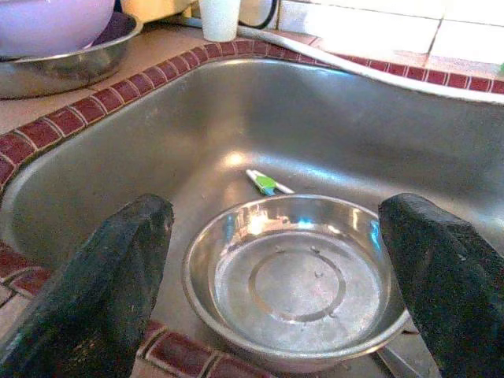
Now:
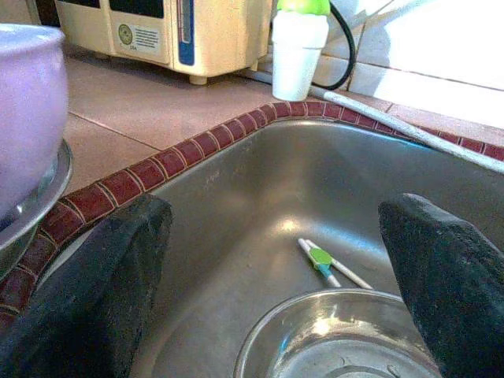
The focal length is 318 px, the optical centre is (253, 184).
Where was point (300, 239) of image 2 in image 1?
[247, 170]
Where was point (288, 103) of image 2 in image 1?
[218, 44]
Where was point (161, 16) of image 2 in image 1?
out of view
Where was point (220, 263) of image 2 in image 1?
[174, 194]
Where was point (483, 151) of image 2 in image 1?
[387, 69]
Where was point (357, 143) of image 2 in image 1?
[284, 75]
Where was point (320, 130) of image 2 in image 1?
[251, 67]
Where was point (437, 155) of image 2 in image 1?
[350, 77]
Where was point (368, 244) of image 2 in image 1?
[307, 167]
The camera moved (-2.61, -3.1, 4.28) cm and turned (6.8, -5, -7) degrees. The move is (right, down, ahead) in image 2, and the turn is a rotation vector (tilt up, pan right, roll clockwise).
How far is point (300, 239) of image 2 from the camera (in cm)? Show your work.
In image 1: (247, 170)
Lens distortion: small
Without the rotation = (247, 170) rotated by (-6.8, 5, 7) degrees = (274, 209)
Shift in y = 209 - 239 = -30 px
Pixels from centre = 209 - 184 = 25 px
Depth = (focal length * move down - pixels from centre * move ahead) / shift = (318 * (-3.1) - 25 * 4.28) / (-30) = (-985.8 - 107) / (-30) = -1092.8 / (-30) = 36.4 cm
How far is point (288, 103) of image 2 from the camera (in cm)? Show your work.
In image 1: (218, 44)
Lens distortion: small
Without the rotation = (218, 44) rotated by (-6.8, 5, 7) degrees = (261, 86)
Shift in x = 261 - 288 = -27 px
Pixels from centre = 261 - 253 = 8 px
Depth = (focal length * move right - pixels from centre * move ahead) / shift = (318 * (-2.61) - 8 * 4.28) / (-27) = (-829.98 - 34.24) / (-27) = -864.22 / (-27) = 32.0 cm
